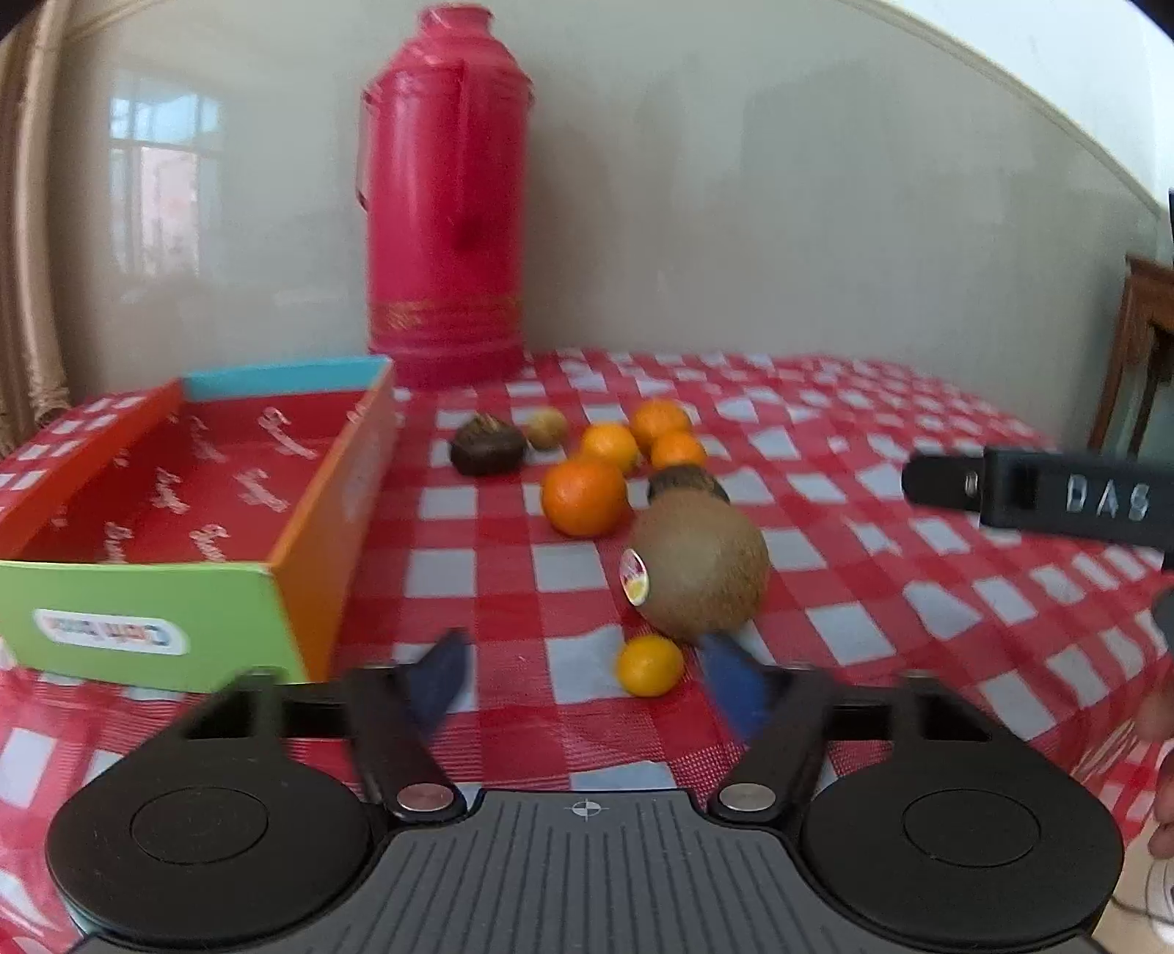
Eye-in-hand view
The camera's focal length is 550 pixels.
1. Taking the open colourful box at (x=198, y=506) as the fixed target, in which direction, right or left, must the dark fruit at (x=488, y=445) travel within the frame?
Left
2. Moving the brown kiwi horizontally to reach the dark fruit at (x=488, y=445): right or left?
Left
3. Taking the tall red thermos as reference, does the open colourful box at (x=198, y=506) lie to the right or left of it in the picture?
Left
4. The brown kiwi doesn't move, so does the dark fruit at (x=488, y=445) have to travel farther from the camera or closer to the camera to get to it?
Closer
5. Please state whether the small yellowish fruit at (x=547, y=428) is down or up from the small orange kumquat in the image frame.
Up
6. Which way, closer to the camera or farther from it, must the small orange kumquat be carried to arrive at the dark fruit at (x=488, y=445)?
Farther
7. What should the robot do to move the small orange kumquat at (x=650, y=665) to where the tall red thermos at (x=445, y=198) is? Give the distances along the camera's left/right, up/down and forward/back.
Left 131 mm; up 292 mm; forward 197 mm
